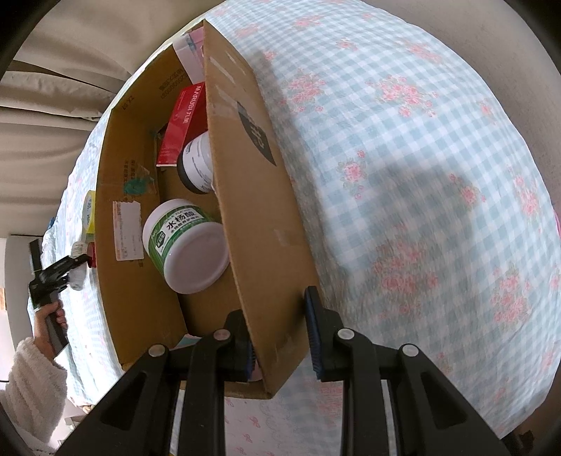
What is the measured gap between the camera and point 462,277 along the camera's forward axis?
0.355 feet

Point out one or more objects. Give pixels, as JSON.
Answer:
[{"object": "green-labelled white jar", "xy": [186, 246]}, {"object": "dark-lidded jar", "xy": [196, 165]}, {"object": "red carton", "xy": [182, 123]}, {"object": "cardboard box", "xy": [245, 182]}]

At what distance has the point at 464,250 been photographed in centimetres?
10.9
